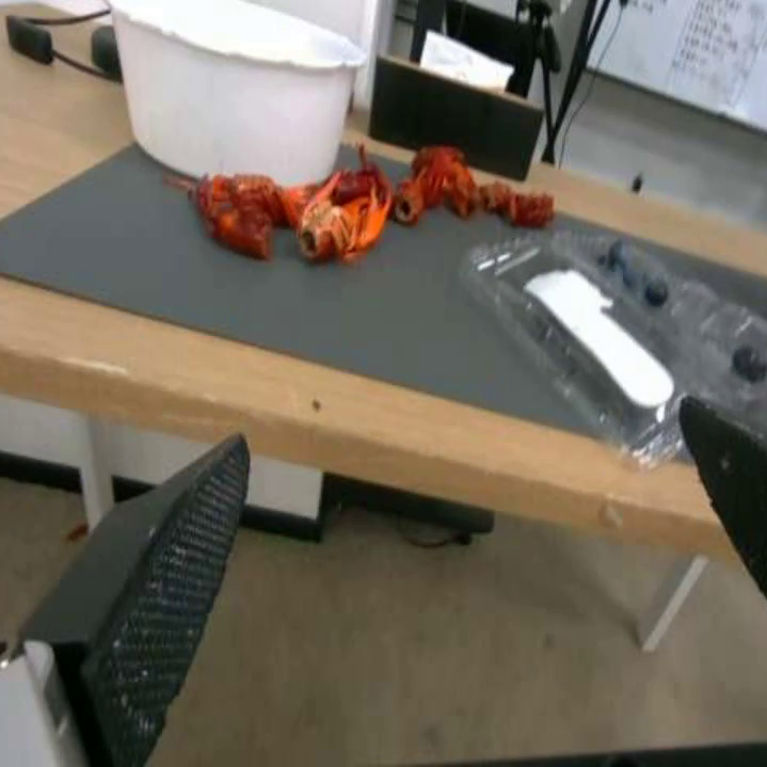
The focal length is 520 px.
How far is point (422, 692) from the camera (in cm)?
105.1
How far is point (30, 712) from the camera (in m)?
0.062
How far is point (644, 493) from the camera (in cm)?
29.2
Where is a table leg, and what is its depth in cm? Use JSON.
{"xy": [675, 589], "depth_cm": 117.2}
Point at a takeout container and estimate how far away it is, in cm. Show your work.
Position in the image: (238, 85)
Edges: (124, 78), (349, 100)
Span in the image = √((349 - 124)² + (100 - 78)²) = 226 px
True span ≈ 18.6 cm
Distance = focal length · true span / span in the image = 520 · 18.6 / 226 = 42.8 cm
